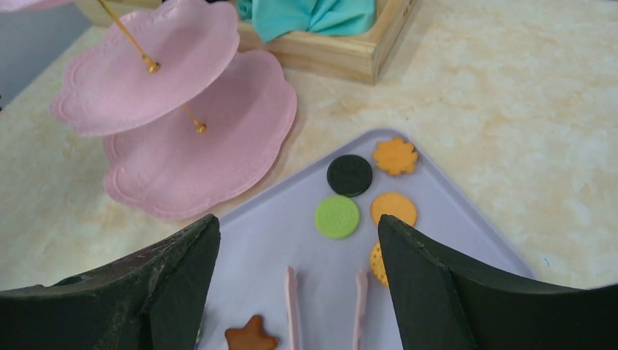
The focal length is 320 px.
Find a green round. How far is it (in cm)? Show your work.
Pixel: (337, 216)
Edges: (314, 216), (360, 216)
Apparent size = 360 − 314 = 46 px
True size ≈ 4.5 cm
Depth = focal length × true size ÷ apparent size = 320 × 4.5 ÷ 46 = 31.3 cm
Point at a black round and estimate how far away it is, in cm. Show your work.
Pixel: (349, 175)
Edges: (326, 176), (372, 176)
Apparent size = 372 − 326 = 46 px
True size ≈ 4.7 cm
Depth = focal length × true size ÷ apparent size = 320 × 4.7 ÷ 46 = 32.7 cm
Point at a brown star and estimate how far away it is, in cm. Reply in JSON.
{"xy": [251, 335], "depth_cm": 26.9}
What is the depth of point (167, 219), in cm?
33.8
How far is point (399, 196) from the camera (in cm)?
30.4
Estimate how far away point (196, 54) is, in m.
0.314
